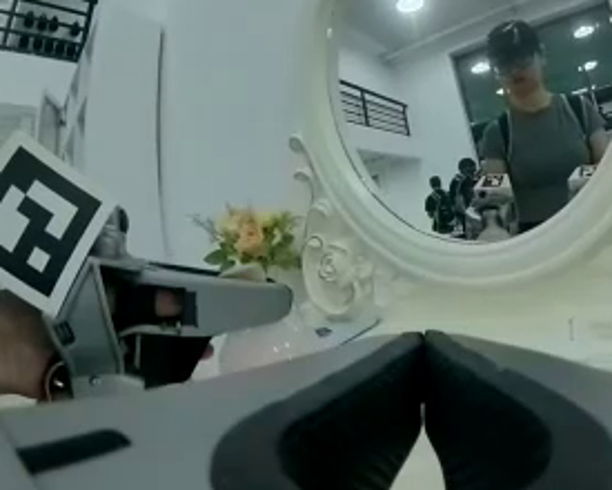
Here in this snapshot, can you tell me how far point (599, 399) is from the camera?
5.5 cm

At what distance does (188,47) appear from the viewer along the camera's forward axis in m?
0.977

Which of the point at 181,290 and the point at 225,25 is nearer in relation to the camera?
the point at 181,290

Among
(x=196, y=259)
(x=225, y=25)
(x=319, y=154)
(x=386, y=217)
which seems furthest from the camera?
(x=196, y=259)

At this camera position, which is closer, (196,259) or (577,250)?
(577,250)

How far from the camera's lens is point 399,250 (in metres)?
0.436

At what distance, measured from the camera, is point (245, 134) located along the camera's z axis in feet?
2.404

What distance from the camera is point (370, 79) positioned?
0.479 metres

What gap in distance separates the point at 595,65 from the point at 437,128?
223mm

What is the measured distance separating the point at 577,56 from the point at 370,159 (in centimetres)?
32.6

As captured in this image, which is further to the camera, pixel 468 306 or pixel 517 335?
pixel 468 306

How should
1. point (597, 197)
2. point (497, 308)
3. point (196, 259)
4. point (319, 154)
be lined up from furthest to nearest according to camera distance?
point (196, 259), point (319, 154), point (497, 308), point (597, 197)

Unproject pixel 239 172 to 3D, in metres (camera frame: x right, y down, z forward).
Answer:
(-0.152, -0.156, 0.764)

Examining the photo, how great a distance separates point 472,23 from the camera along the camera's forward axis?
34.6cm

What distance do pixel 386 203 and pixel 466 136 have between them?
0.154 metres

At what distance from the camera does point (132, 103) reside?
1.094 metres

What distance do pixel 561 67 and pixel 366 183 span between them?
0.322 meters

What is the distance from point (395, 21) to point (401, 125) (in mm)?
171

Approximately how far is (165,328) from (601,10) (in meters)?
0.498

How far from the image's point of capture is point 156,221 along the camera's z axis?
1140mm

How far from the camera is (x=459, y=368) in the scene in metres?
0.085

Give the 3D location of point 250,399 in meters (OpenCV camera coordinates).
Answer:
(-0.014, 0.036, 0.083)

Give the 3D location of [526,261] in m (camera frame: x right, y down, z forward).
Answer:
(0.235, 0.028, 0.317)
